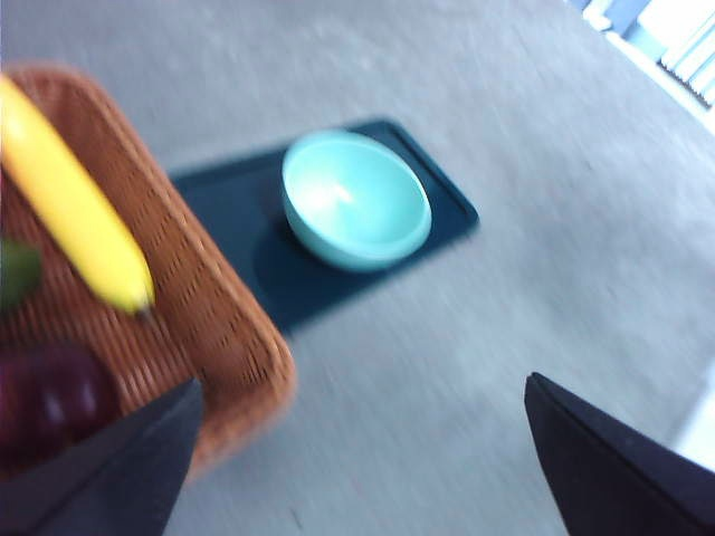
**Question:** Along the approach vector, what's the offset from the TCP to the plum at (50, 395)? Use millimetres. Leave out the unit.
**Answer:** 98

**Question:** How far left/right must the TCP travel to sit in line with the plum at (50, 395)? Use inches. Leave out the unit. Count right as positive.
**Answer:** -5.9

